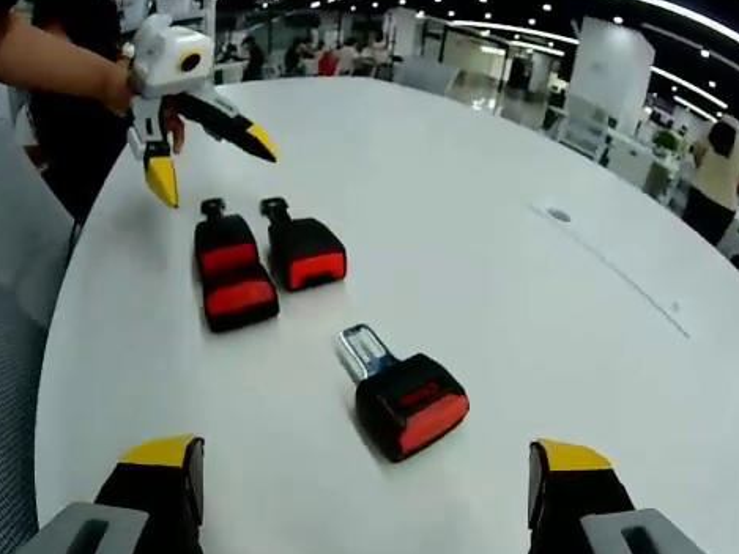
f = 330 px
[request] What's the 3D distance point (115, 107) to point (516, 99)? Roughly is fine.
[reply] It comes to 587 centimeters.
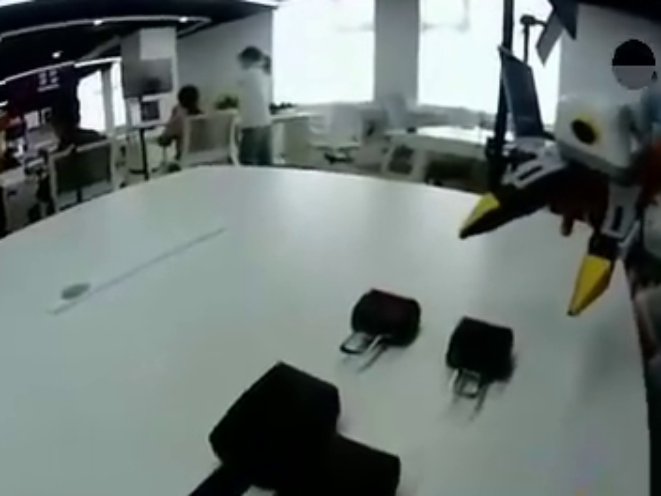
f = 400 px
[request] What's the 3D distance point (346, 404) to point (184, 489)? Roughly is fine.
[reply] It comes to 12 centimeters.
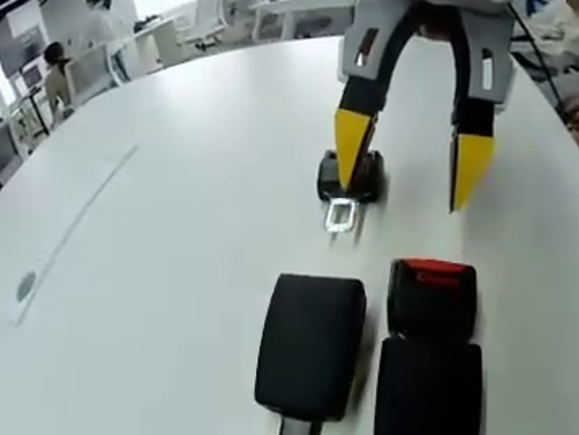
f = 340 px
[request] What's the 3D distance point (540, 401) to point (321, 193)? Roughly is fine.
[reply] It comes to 21 centimeters.
